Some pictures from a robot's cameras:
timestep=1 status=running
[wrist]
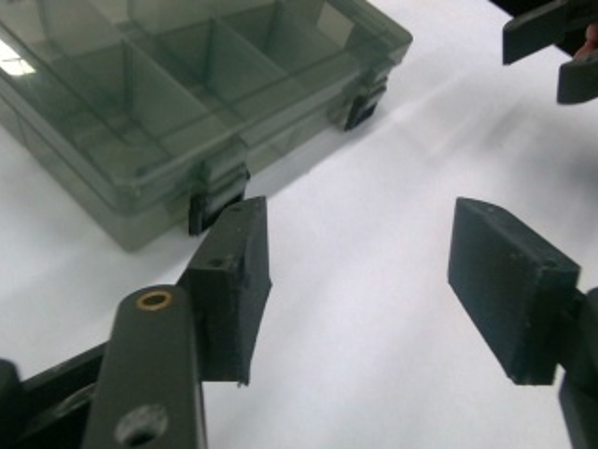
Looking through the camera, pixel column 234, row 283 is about 7.5 centimeters away.
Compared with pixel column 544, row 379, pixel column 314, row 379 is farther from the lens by 8.2 centimeters.
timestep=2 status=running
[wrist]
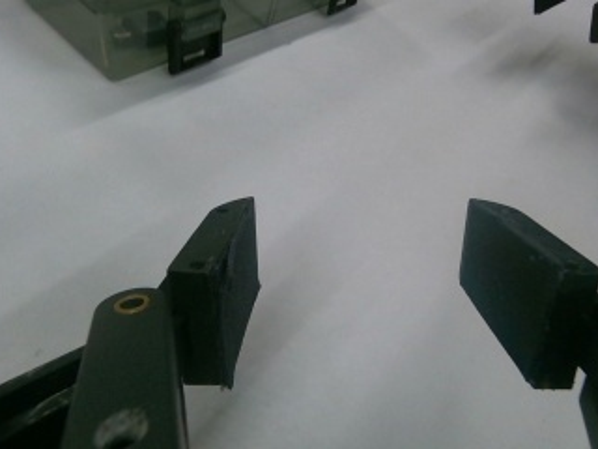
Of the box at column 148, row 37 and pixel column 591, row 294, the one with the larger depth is the box at column 148, row 37.
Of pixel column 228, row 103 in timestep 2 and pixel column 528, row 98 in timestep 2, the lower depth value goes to pixel column 228, row 103 in timestep 2.
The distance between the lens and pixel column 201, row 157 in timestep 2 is 16.6 centimeters.
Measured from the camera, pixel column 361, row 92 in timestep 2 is 22.0 centimeters away.
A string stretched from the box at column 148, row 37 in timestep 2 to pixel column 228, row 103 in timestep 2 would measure 4.1 centimeters.
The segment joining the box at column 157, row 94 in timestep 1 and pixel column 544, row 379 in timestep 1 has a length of 16.7 centimeters.
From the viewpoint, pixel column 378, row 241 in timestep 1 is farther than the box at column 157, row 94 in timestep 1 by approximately 3.2 centimeters.
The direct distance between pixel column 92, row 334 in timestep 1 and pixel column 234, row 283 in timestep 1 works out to 9.5 centimeters.
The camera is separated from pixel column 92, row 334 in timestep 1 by 14.3 centimeters.
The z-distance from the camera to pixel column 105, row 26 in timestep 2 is 15.2 centimeters.
